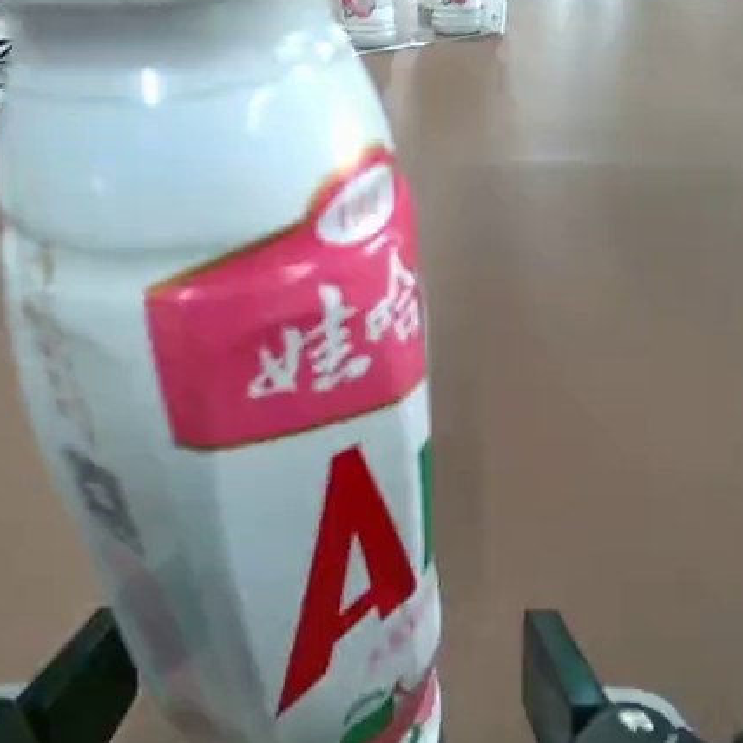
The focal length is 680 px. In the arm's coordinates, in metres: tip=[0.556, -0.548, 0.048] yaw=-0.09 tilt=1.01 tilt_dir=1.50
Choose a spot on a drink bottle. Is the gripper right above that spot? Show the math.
Drink bottle: pixel (228, 408)
Spot straight below the gripper: (349, 719)
Error right in the picture ≈ -0.002 m
Error up in the picture ≈ -0.033 m, ignoring height (the point only appears above the landing spot because of the viewpoint)
Picture right, in the arm's axes = (cos(yaw), sin(yaw)) = (cos(-0.09), sin(-0.09)) = (0.996, -0.090)
Picture up, in the arm's axes = (-sin(yaw), cos(yaw)) = (0.090, 0.996)
Move = error right × picture right + error up × picture up = -0.002 × (0.996, -0.090) + (-0.033) × (0.090, 0.996) = (-0.005, -0.033) m
Target = tip + move = (0.556, -0.548) + (-0.005, -0.033) = (0.551, -0.581) m
Length of the move = √((-0.005)² + (-0.033)²) = 0.033 m
Lined up (within 0.02 m)? 0.033 ≥ 0.02, so no
